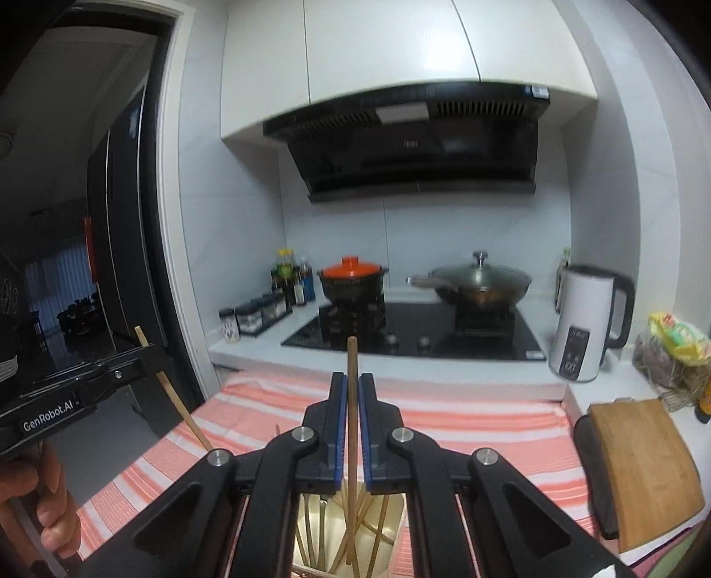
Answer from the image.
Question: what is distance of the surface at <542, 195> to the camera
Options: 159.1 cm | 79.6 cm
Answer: 79.6 cm

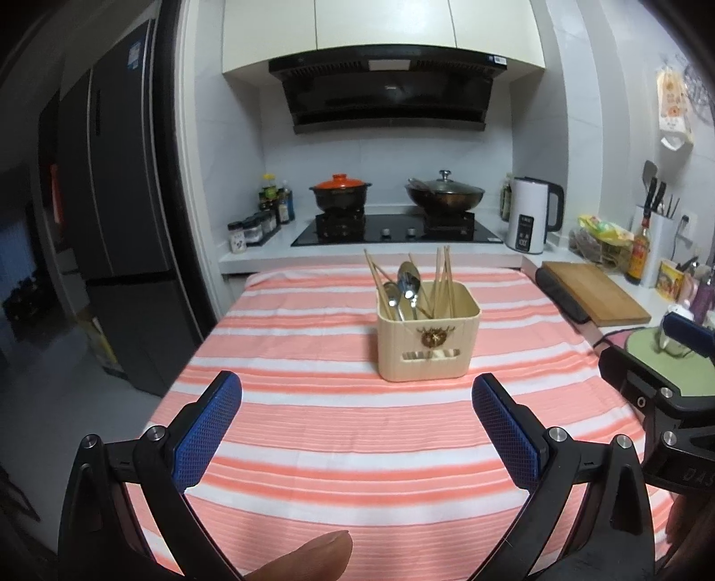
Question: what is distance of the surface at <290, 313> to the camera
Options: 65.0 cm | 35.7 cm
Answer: 65.0 cm

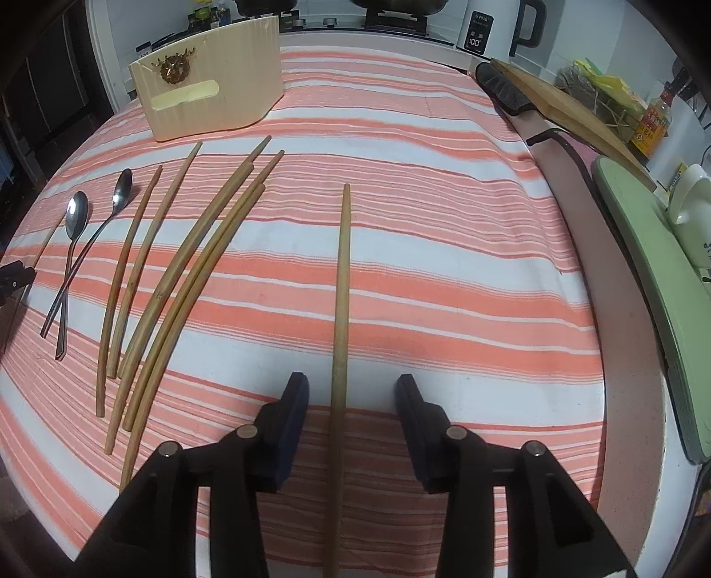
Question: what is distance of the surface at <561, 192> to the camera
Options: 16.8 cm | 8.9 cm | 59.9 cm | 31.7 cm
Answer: 16.8 cm

